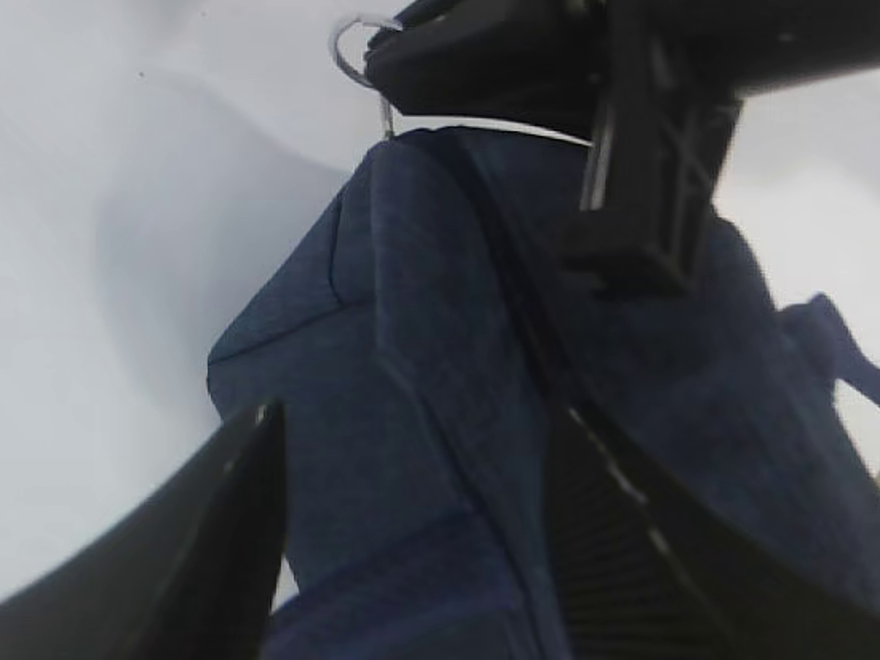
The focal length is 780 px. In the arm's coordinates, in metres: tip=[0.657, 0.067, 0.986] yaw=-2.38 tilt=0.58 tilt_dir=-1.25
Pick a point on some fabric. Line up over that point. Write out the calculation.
Fabric: at (762, 464)
Spot straight below the gripper: (307, 426)
Error right in the image ≈ 0.070 m
Error up in the image ≈ 0.001 m
Image right, in the arm's axes = (cos(yaw), sin(yaw)) = (cos(-2.38), sin(-2.38)) = (-0.724, -0.690)
Image up, in the arm's axes = (-sin(yaw), cos(yaw)) = (0.690, -0.724)
Move = error right × image right + error up × image up = 0.070 × (-0.724, -0.690) + 0.001 × (0.690, -0.724) = (-0.050, -0.049) m
Target = tip + move = (0.657, 0.067) + (-0.050, -0.049) = (0.607, 0.018) m
Distance to move = √((-0.050)² + (-0.049)²) = 0.070 m
Lined up before moving (within 0.02 m)? 0.070 ≥ 0.02, so no
